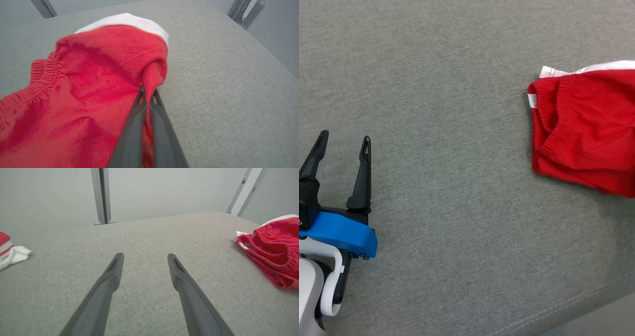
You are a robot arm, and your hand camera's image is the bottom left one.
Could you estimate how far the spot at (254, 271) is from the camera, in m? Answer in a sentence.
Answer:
The spot at (254, 271) is at a depth of 0.196 m.
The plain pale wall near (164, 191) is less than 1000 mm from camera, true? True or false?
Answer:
True.
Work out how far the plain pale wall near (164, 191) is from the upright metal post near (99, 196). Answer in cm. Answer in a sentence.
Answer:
The plain pale wall near (164, 191) and the upright metal post near (99, 196) are 33.4 cm apart.
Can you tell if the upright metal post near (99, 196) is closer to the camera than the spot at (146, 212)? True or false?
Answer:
True.
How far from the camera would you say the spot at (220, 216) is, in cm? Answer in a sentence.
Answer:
The spot at (220, 216) lies at roughly 45.2 cm from the camera.
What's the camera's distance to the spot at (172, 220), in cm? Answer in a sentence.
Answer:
Looking through the camera, the spot at (172, 220) is about 36.9 cm away.
